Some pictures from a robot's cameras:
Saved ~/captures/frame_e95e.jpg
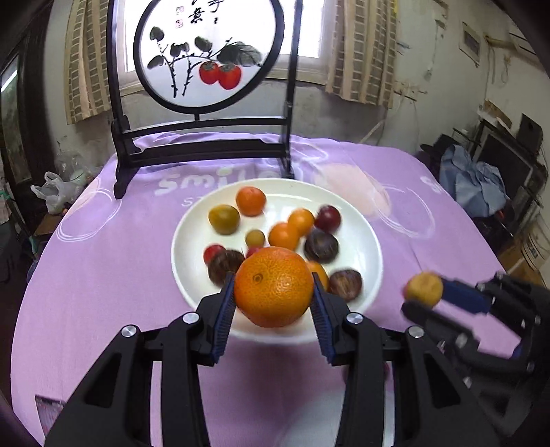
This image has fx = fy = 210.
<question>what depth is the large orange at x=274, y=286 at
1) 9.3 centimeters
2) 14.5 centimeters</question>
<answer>1</answer>
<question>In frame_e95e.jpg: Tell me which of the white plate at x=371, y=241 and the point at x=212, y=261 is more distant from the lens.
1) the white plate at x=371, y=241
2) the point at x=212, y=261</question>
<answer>1</answer>
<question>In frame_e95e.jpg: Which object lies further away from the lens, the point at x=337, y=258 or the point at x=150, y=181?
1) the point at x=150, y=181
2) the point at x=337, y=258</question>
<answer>1</answer>
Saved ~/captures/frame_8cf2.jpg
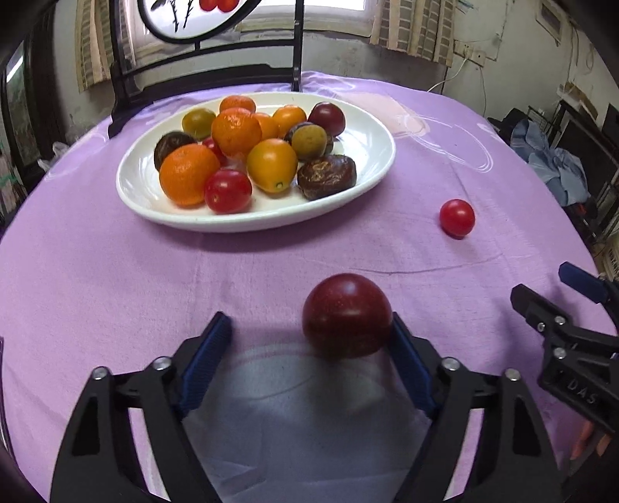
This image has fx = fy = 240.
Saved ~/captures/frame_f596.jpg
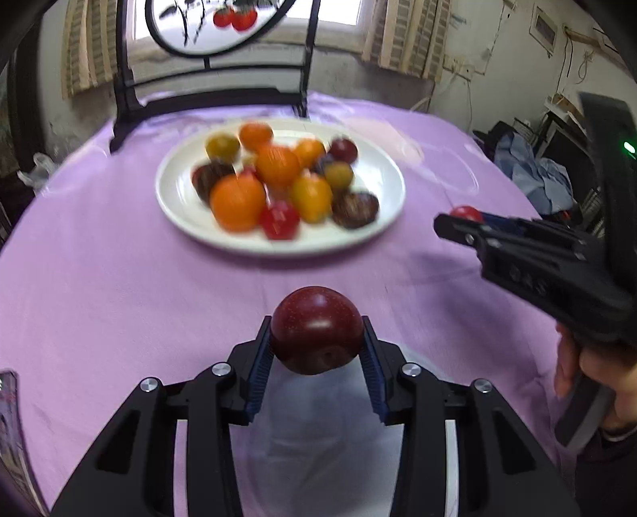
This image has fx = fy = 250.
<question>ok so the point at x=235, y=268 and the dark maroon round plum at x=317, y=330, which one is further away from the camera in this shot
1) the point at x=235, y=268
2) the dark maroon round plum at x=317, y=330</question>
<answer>1</answer>
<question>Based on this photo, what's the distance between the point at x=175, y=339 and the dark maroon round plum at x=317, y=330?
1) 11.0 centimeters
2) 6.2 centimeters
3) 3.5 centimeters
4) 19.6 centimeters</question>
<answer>1</answer>
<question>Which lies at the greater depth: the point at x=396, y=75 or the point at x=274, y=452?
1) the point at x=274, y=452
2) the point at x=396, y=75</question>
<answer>2</answer>
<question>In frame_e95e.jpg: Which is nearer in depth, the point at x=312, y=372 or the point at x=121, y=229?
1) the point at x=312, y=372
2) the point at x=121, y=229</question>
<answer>1</answer>
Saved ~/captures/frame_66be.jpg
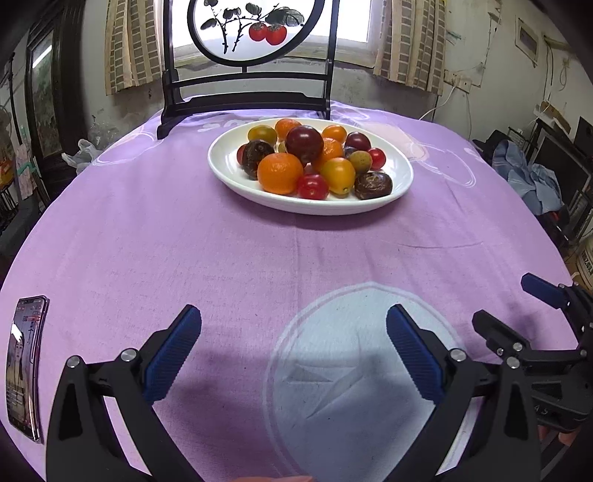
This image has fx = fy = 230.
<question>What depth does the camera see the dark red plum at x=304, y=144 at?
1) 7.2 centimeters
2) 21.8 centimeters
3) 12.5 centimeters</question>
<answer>2</answer>
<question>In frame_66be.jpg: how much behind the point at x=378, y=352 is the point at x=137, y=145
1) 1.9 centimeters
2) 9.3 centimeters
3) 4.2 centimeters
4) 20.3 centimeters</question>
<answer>4</answer>
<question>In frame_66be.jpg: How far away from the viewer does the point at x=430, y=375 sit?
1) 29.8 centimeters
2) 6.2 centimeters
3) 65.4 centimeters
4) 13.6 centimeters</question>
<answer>2</answer>
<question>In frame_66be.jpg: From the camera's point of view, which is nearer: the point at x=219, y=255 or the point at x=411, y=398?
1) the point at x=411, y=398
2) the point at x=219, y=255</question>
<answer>1</answer>
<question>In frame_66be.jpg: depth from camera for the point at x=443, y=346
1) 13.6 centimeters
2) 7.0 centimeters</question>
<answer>2</answer>
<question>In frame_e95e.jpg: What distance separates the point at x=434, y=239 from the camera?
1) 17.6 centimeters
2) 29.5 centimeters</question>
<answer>2</answer>
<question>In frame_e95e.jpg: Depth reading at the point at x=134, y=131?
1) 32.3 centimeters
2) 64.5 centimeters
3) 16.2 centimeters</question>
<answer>1</answer>
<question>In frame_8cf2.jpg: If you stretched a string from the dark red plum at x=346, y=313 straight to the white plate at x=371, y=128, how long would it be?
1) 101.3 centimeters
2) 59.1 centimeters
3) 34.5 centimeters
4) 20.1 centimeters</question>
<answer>4</answer>
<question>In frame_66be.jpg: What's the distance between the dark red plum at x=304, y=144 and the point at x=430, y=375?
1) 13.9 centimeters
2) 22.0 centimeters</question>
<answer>2</answer>
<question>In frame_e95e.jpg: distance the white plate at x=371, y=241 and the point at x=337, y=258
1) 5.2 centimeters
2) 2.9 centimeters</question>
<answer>1</answer>
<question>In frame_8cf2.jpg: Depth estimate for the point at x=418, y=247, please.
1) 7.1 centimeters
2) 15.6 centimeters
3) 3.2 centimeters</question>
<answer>2</answer>
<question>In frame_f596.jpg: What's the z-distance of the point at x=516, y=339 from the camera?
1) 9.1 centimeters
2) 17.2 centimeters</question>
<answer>2</answer>
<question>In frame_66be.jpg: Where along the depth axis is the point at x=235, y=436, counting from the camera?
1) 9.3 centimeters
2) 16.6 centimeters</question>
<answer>1</answer>
